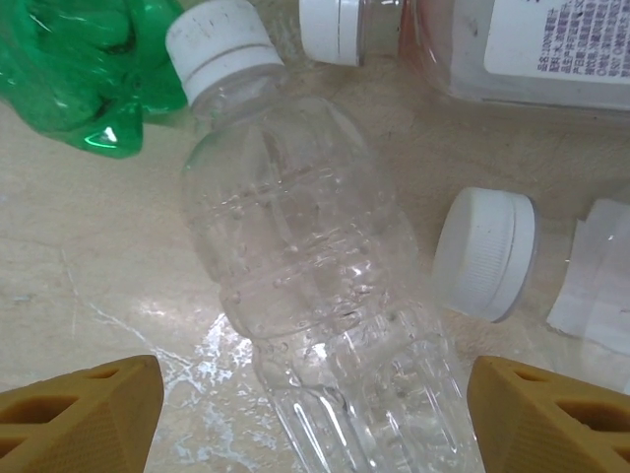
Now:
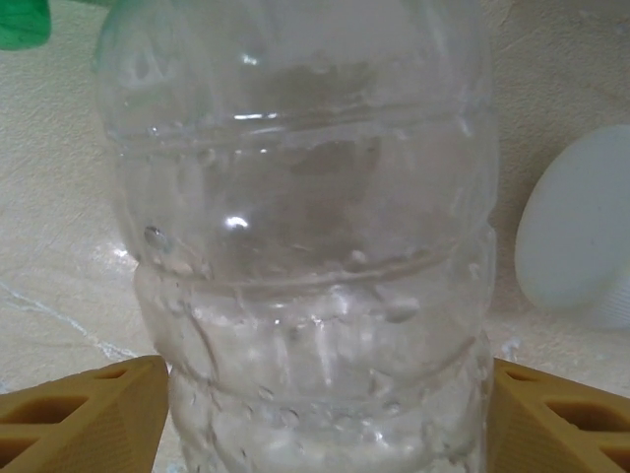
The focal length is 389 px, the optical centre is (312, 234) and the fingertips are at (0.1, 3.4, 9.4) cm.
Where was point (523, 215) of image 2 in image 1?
[436, 245]
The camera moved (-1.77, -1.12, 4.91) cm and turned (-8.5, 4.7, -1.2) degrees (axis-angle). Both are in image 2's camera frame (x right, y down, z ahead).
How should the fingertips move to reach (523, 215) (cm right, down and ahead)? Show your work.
Same point in image 1: (436, 245)
Lens distortion: small
With the camera's turn undone = (436, 245) rotated by (8.5, -4.7, 1.2) degrees = (403, 190)
Disparity in x = 403 - 523 = -120 px
Pixels from centre = 403 - 312 = 91 px
Depth = (focal length * move right - pixels from centre * move ahead) / disparity = (389 * (-1.77) - 91 * 4.91) / (-120) = (-688.53 - 446.81) / (-120) = -1135.34 / (-120) = 9.5 cm
Right of the camera = (x - centre x) * depth / focal length = (523 - 312) * 9.5 / 389 = 5.2 cm
Down from the camera = (y - centre y) * depth / focal length = (215 - 234) * 9.5 / 389 = -0.5 cm
Offset = (right, down, depth) - fingertips = (5.2, -0.5, 9.5) - (0.1, 3.4, 9.4) = (5.1, -3.9, 0.1) cm
Would the fingertips close on that exact spot? no
